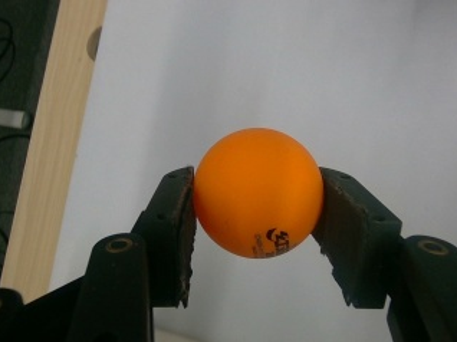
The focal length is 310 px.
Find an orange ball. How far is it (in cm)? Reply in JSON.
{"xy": [259, 186], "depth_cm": 7.6}
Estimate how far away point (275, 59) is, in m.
0.32
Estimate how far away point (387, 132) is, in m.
0.28
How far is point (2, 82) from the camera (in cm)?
134.0
